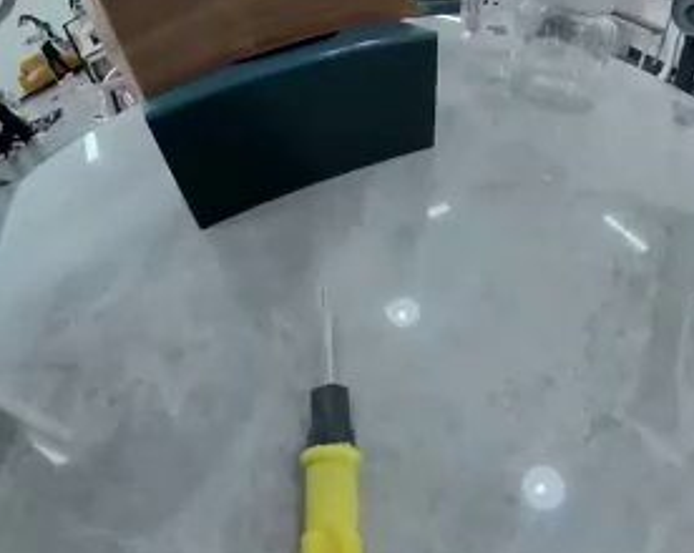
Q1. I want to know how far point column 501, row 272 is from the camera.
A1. It's roughly 17.2 centimetres from the lens.

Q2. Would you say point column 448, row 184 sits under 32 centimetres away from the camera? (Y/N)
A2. Y

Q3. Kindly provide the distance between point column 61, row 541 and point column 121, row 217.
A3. About 19.9 centimetres.

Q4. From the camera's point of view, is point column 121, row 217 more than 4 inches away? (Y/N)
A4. Y

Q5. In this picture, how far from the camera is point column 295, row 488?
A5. 11.2 centimetres.

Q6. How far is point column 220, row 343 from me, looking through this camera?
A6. It's 15.6 centimetres away.

